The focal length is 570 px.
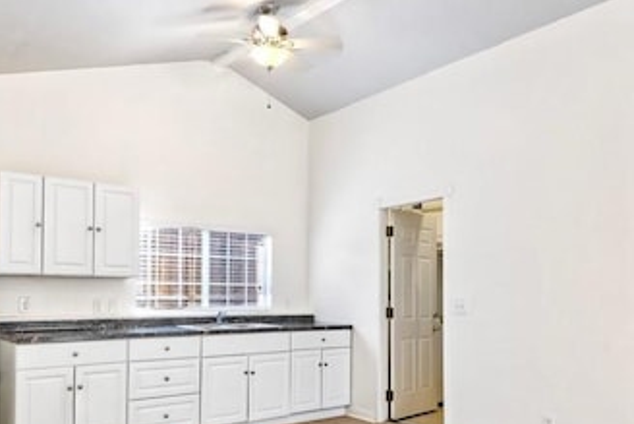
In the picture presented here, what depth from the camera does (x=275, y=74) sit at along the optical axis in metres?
5.75

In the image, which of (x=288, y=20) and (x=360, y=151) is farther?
(x=360, y=151)

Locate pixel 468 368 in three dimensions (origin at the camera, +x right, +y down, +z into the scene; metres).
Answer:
(1.22, 1.28, 4.55)

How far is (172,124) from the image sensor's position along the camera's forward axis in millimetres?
5378

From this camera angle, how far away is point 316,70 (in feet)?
18.0

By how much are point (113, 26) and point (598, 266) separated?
3.70 m

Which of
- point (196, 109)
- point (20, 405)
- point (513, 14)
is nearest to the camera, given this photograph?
point (20, 405)

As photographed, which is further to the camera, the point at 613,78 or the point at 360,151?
the point at 360,151

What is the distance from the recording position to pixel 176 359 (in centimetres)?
444

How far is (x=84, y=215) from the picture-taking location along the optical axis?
4425mm

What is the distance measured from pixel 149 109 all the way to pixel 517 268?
11.3 feet

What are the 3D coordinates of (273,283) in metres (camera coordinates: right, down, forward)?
(-0.47, 0.77, 5.96)

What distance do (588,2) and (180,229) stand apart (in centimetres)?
370

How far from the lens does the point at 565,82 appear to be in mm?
4231

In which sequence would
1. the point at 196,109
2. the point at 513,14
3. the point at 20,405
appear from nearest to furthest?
the point at 20,405 → the point at 513,14 → the point at 196,109

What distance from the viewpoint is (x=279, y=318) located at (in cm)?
590

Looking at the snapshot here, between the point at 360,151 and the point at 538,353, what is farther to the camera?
the point at 360,151

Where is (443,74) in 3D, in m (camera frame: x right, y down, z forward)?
(1.07, -1.15, 5.09)

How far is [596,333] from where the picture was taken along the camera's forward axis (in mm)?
3852

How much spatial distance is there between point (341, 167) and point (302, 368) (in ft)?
6.93

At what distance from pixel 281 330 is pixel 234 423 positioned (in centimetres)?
92

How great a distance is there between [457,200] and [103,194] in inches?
114

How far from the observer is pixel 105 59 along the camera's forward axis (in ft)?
15.5
